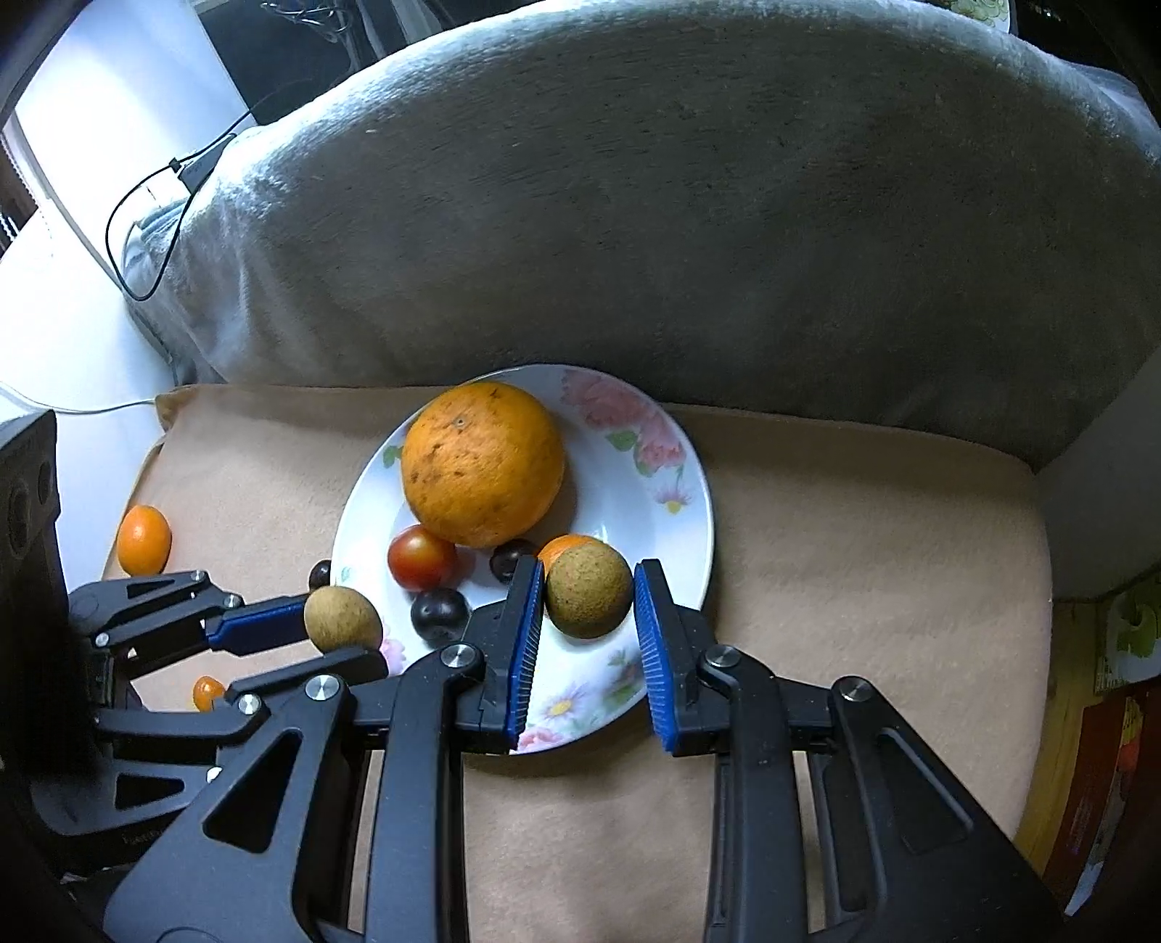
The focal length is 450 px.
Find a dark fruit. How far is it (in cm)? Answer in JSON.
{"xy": [501, 564], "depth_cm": 17.9}
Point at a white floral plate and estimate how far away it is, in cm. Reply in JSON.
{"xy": [635, 489], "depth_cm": 19.0}
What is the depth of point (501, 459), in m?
0.167
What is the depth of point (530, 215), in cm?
14.0
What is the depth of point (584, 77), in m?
0.090
